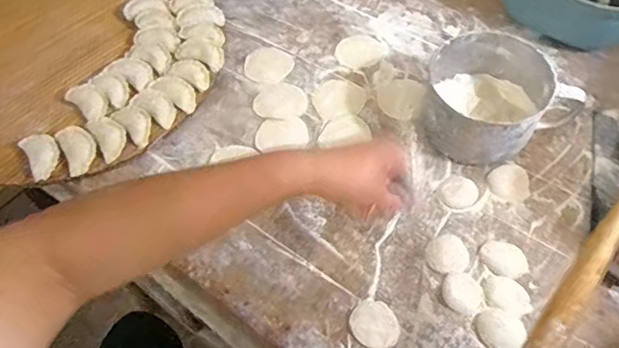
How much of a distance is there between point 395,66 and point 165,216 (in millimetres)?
458

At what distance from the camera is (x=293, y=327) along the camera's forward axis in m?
0.53

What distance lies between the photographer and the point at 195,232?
39.3 centimetres

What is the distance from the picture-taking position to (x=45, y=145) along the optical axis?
2.053 feet

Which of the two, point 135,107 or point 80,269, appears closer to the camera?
point 80,269

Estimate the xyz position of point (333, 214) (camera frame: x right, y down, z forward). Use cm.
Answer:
(2.9, 4.8, 60.4)

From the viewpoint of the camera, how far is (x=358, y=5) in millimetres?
805

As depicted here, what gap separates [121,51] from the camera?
73.1 cm

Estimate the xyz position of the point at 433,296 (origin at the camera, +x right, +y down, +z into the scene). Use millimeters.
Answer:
(133, 131, 547)

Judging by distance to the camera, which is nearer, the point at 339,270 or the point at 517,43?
the point at 339,270

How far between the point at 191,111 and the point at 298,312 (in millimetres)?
306

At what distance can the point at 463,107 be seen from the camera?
67.1 cm

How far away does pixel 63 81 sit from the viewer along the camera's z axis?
2.297 feet

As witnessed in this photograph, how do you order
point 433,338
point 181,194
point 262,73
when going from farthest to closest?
point 262,73, point 433,338, point 181,194

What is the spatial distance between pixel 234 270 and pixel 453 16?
20.29 inches

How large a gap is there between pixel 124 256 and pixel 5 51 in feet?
1.73

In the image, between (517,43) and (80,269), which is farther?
(517,43)

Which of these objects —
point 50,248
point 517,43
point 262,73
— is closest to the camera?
point 50,248

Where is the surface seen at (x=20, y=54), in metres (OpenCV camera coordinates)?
(-0.413, -0.170, 0.728)

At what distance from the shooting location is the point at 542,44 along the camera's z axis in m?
0.75

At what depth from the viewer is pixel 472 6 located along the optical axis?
2.677 ft

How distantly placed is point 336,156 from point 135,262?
7.10 inches

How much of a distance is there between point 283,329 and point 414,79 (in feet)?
1.28
